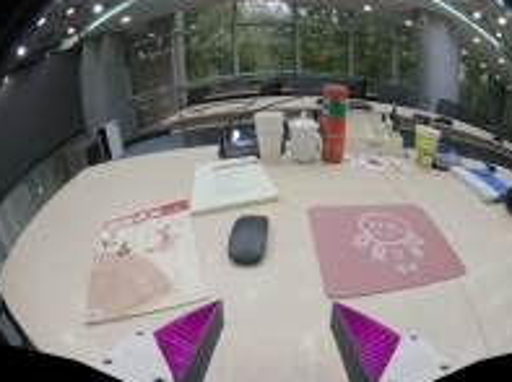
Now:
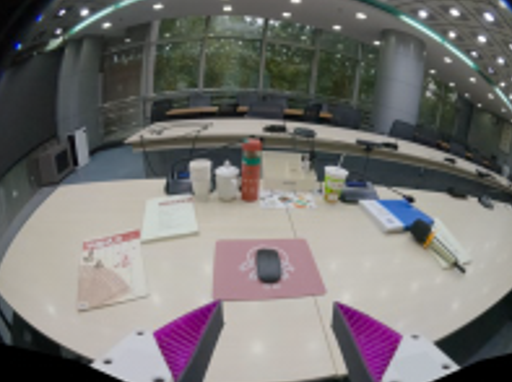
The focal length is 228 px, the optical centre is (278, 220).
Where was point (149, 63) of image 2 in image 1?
[178, 53]
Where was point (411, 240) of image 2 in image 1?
[507, 211]
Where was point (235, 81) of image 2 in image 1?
[269, 68]
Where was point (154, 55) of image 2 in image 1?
[183, 46]
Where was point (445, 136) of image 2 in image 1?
[484, 118]
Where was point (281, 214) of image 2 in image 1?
[378, 177]
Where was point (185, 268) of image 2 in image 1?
[269, 248]
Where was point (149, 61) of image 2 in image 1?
[178, 50]
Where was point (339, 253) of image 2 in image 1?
[458, 222]
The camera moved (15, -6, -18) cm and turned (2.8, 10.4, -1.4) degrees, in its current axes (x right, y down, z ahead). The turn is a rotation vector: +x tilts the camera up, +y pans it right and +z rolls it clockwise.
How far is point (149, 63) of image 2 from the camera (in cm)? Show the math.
Match in image 1: (178, 53)
Lens distortion: too large to triangulate
Depth: about 359.0 cm
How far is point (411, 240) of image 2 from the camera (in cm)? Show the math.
Match in image 1: (507, 211)
Lens distortion: too large to triangulate
Depth: about 71.9 cm
